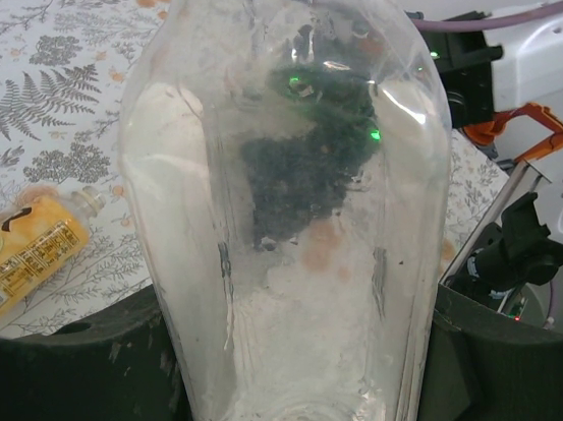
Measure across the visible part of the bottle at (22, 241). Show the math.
Actual size ≈ 6.1 cm
Endpoints: (4, 220), (50, 275)
Apparent size = √((50 − 4)² + (275 − 220)²) = 72 px
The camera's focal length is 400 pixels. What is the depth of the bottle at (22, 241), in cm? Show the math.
Distance from the camera = focal length × actual size ÷ apparent size = 400 × 6.1 ÷ 72 = 33.9 cm
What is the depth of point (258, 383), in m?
0.088
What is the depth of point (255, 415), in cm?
9.0
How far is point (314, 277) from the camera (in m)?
0.080
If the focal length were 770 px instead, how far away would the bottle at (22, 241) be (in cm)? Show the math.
Distance from the camera = focal length × actual size ÷ apparent size = 770 × 6.1 ÷ 72 = 65.2 cm
